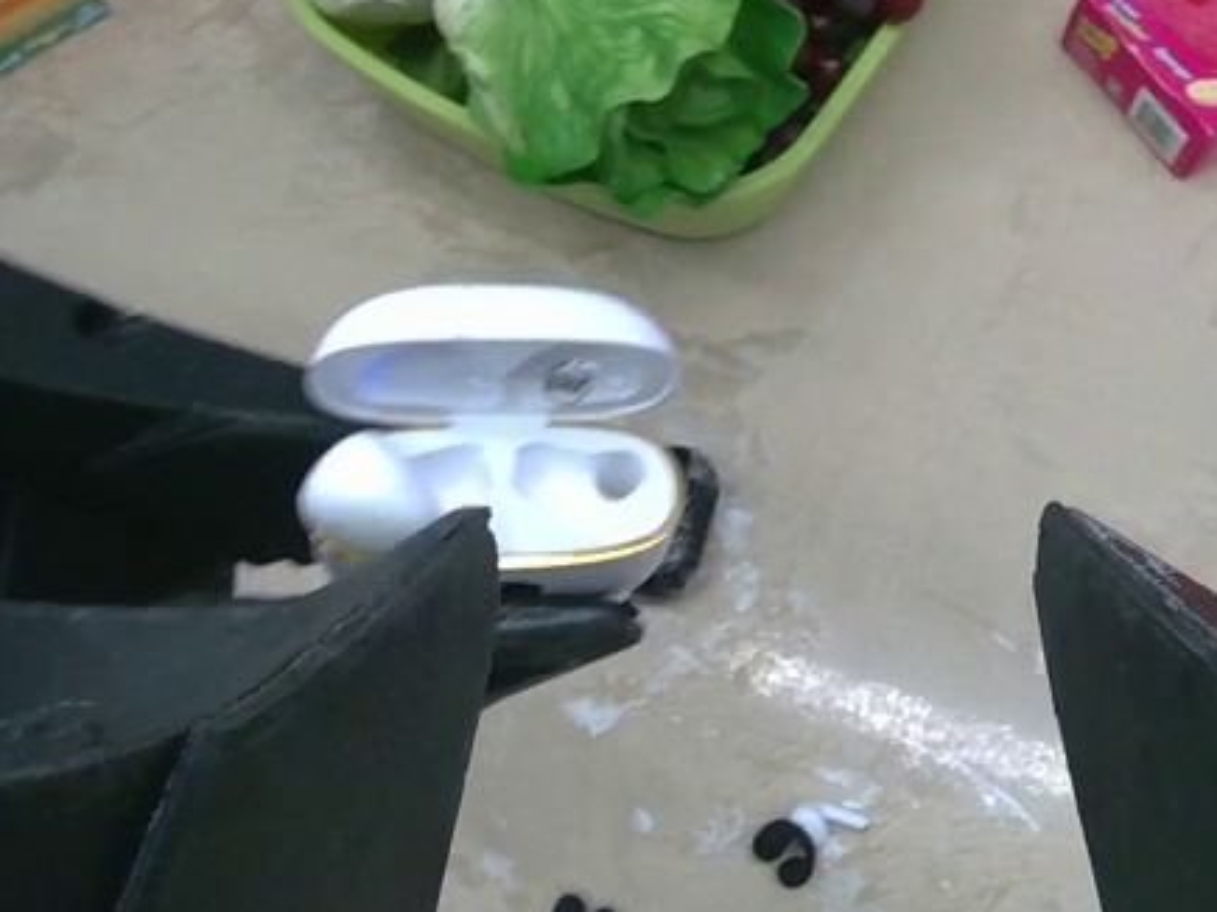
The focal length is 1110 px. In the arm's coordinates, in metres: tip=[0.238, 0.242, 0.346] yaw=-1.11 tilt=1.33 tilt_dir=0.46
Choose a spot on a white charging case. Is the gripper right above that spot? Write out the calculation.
White charging case: at (482, 384)
Where the gripper would land: (779, 800)
Error right in the image ≈ -0.043 m
Error up in the image ≈ 0.024 m
Image right, in the arm's axes = (cos(yaw), sin(yaw)) = (cos(-1.11), sin(-1.11)) = (0.445, -0.896)
Image up, in the arm's axes = (-sin(yaw), cos(yaw)) = (0.896, 0.445)
Move = error right × image right + error up × image up = -0.043 × (0.445, -0.896) + 0.024 × (0.896, 0.445) = (0.002, 0.049) m
Goal = tip + move = (0.238, 0.242) + (0.002, 0.049) = (0.240, 0.291) m
Distance to move = √(0.002² + 0.049²) = 0.049 m
Lined up (within 0.02 m)? 0.049 ≥ 0.02, so no
